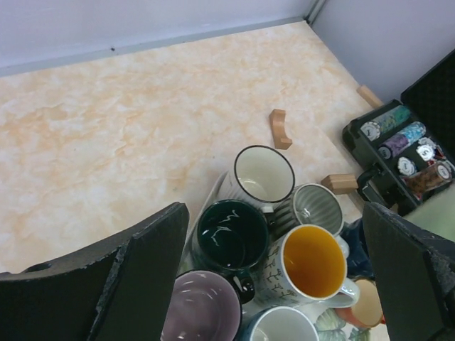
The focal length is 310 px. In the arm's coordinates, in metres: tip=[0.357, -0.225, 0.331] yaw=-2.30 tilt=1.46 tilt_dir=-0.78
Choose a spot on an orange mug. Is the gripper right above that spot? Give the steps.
Orange mug: pixel (362, 314)
Going straight down, the gripper lands at: (183, 308)
Offset right in the image ≈ 0.237 m
Offset up in the image ≈ -0.001 m
Image right, in the arm's axes = (cos(yaw), sin(yaw)) = (cos(-2.30), sin(-2.30)) = (-0.666, -0.746)
Image up, in the arm's axes = (-sin(yaw), cos(yaw)) = (0.746, -0.666)
Move = offset right · image right + offset up · image up = 0.237 · (-0.666, -0.746) + (-0.001) · (0.746, -0.666) = (-0.159, -0.176) m
New position = tip + move = (0.357, -0.225) + (-0.159, -0.176) = (0.198, -0.401) m
Length of the move = √((-0.159)² + (-0.176)²) = 0.237 m
Lined up (within 0.02 m)? 0.237 ≥ 0.02, so no
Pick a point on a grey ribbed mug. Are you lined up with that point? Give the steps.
Grey ribbed mug: pixel (310, 206)
Going straight down, the gripper lands at: (183, 308)
Offset right in the image ≈ 0.170 m
Offset up in the image ≈ 0.158 m
Image right, in the arm's axes = (cos(yaw), sin(yaw)) = (cos(-2.30), sin(-2.30)) = (-0.666, -0.746)
Image up, in the arm's axes = (-sin(yaw), cos(yaw)) = (0.746, -0.666)
Move = offset right · image right + offset up · image up = 0.170 · (-0.666, -0.746) + 0.158 · (0.746, -0.666) = (0.005, -0.232) m
New position = tip + move = (0.357, -0.225) + (0.005, -0.232) = (0.362, -0.457) m
Length of the move = √(0.005² + (-0.232)²) = 0.232 m
Lined up (within 0.02 m)? 0.232 ≥ 0.02, so no
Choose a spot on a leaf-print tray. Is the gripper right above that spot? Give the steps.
Leaf-print tray: pixel (323, 321)
Going straight down, the gripper lands at: (183, 308)
Offset right in the image ≈ 0.204 m
Offset up in the image ≈ -0.004 m
Image right, in the arm's axes = (cos(yaw), sin(yaw)) = (cos(-2.30), sin(-2.30)) = (-0.666, -0.746)
Image up, in the arm's axes = (-sin(yaw), cos(yaw)) = (0.746, -0.666)
Move = offset right · image right + offset up · image up = 0.204 · (-0.666, -0.746) + (-0.004) · (0.746, -0.666) = (-0.139, -0.150) m
New position = tip + move = (0.357, -0.225) + (-0.139, -0.150) = (0.218, -0.375) m
Length of the move = √((-0.139)² + (-0.150)²) = 0.205 m
Lined up (within 0.02 m)? 0.205 ≥ 0.02, so no
